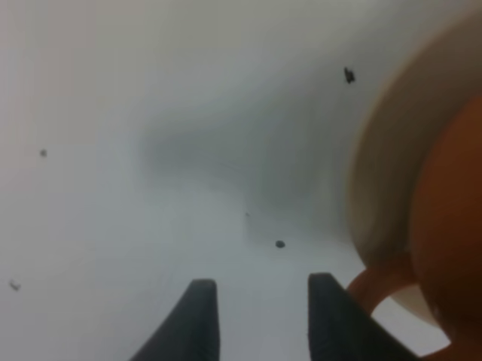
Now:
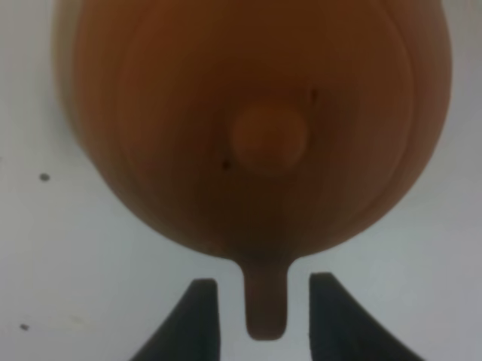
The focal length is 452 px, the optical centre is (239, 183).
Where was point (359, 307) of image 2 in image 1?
on the gripper
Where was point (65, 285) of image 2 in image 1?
[241, 348]
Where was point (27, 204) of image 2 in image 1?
[241, 264]
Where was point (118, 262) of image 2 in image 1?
[301, 344]
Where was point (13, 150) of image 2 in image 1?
[251, 213]
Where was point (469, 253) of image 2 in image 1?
out of view
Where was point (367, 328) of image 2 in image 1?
on the gripper
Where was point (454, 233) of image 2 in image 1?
out of view
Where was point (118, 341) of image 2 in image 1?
out of view
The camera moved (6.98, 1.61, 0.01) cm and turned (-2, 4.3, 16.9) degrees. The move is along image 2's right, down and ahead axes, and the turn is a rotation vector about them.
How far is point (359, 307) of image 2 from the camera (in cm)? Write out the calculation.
Same point in image 1: it moves with the camera, so can't triangulate
Estimated depth ≈ 9.4 cm
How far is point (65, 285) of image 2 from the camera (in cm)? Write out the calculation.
Same point in image 1: (241, 348)
Lens distortion: small
Without the rotation = (241, 348) rotated by (2, -4.3, -16.9) degrees = (253, 328)
Shift in x = 253 - 65 = 188 px
Pixels from centre = 253 - 239 = 14 px
Depth = (focal length × move right - pixels from centre × move ahead) / shift = (452 × 6.98 - 14 × 0.01) / 188 = (3154.96 - 0.14) / 188 = 3154.82 / 188 = 16.8 cm
